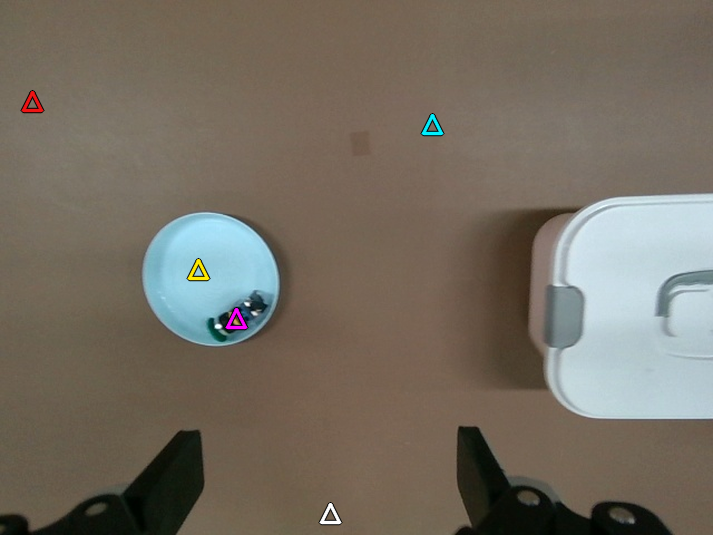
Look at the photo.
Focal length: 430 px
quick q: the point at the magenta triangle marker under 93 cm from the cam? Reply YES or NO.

YES

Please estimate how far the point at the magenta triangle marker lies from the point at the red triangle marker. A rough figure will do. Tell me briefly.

My estimate is 39 cm.

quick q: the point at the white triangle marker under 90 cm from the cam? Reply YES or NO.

YES

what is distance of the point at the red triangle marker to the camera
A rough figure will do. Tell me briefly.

Approximately 56 cm.

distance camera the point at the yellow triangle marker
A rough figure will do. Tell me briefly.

Somewhere near 60 cm.

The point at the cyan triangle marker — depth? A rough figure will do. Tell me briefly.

Estimated at 56 cm.

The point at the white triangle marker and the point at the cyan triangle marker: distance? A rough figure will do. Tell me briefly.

Close to 60 cm.

